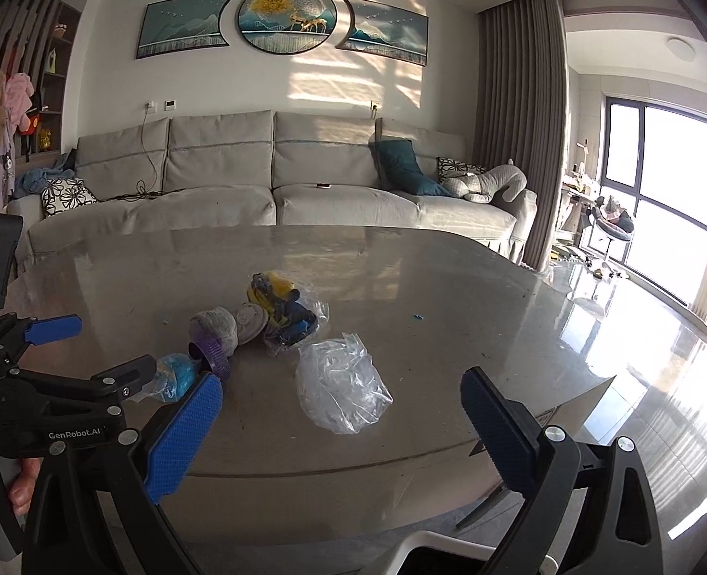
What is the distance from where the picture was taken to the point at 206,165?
160.3cm

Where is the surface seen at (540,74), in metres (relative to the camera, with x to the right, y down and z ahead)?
(1.450, -1.623, 1.474)

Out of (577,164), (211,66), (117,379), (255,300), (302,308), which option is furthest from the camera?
(577,164)

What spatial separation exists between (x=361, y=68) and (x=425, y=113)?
674 mm

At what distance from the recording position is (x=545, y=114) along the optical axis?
1570 mm

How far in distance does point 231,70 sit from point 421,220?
1.760 m

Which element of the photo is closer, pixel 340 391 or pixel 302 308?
pixel 340 391

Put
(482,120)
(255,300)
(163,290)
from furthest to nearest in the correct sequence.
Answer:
1. (482,120)
2. (163,290)
3. (255,300)

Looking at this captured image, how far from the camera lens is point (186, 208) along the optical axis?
1.178 meters

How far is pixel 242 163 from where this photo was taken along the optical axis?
1.680 m

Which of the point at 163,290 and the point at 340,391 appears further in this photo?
the point at 163,290

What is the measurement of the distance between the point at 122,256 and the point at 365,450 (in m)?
0.639

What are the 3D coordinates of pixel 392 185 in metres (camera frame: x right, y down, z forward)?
(0.264, -0.683, 1.907)

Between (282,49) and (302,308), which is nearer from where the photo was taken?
(302,308)

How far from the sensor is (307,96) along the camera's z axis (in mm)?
1875

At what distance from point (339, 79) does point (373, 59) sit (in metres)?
0.361

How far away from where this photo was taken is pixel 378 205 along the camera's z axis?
1.449m

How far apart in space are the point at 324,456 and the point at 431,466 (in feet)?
0.332

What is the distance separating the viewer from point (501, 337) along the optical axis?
36.7 centimetres

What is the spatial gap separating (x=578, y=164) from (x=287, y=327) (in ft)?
13.167

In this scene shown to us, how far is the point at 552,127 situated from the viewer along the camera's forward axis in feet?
5.112

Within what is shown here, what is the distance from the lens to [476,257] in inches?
26.85

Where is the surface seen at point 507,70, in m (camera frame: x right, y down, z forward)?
(1.334, -1.849, 1.763)
